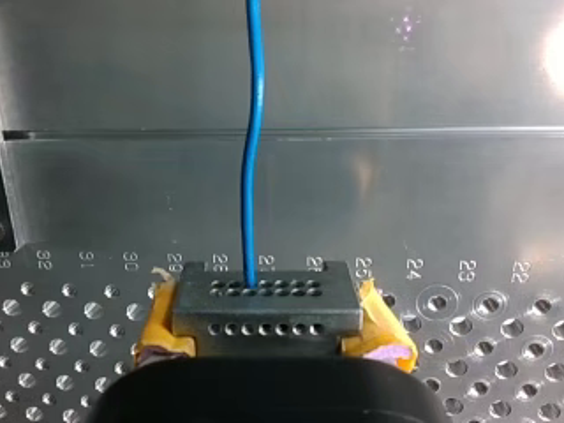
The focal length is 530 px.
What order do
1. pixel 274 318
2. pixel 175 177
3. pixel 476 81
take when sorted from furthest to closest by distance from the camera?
pixel 175 177 > pixel 476 81 > pixel 274 318

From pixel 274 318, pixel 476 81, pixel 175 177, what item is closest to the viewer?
pixel 274 318

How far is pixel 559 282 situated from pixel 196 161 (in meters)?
0.15

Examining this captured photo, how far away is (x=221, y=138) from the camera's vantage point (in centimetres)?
20.7

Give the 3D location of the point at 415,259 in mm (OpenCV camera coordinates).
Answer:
(53, 19, 215)

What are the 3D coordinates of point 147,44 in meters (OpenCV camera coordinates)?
(-0.050, -0.062, 0.199)

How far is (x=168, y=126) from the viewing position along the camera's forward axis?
0.21 m

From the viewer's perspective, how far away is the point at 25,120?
213 millimetres

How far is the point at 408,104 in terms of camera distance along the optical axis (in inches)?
7.74

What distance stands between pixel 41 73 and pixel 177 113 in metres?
0.06

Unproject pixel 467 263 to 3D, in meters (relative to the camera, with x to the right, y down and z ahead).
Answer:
(0.073, 0.021, 0.213)

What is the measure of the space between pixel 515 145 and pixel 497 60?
0.101 ft

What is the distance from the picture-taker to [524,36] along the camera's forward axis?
186 mm

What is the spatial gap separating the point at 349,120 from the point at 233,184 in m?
0.05

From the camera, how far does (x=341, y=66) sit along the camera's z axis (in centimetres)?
19.5

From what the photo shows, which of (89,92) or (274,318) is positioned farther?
(89,92)

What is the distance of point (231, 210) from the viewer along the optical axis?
216 mm

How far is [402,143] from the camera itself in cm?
20.1

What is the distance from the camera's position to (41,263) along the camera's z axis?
0.764 ft

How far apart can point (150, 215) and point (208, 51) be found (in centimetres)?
7.1

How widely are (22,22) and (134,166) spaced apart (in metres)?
0.07

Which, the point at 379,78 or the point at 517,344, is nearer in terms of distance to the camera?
the point at 379,78

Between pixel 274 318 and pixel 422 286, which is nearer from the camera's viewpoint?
pixel 274 318
